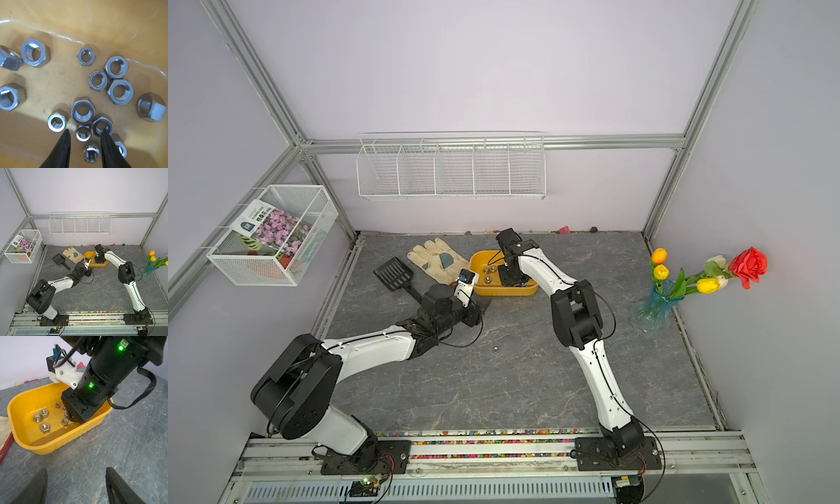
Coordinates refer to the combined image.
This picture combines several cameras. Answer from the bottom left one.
<question>Estimate the sideways and vertical offset of the white bracket seen at (66,375) from the gripper's line of sight. Measure in centimetres. Use signs: + is right and up.</question>
<answer>[-1.6, +7.6]</answer>
<question>How far away along the pointing direction is the white bracket seen at (66,375) from the gripper fingertips in centimetres?</question>
<answer>13.0</answer>
